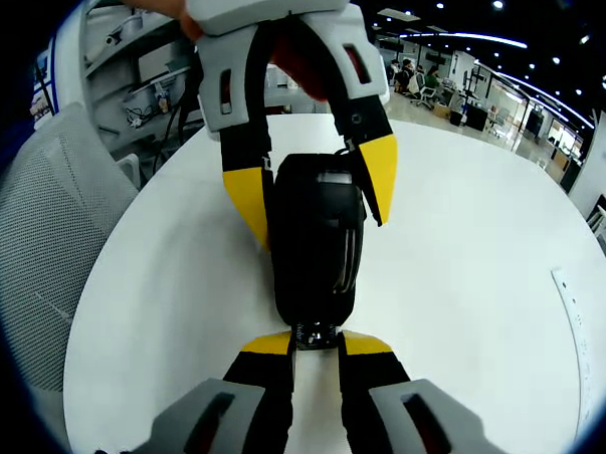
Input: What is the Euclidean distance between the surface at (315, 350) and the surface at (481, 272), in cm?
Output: Looks like 16.6 cm.
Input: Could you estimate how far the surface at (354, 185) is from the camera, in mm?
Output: Its depth is about 94 mm.
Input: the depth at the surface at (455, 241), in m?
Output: Roughly 0.173 m from the viewpoint.
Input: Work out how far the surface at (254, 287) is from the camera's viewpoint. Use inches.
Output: Its depth is about 5.8 in.
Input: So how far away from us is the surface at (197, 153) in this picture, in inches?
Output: 12.6 in or so.
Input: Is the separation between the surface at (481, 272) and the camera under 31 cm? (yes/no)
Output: yes
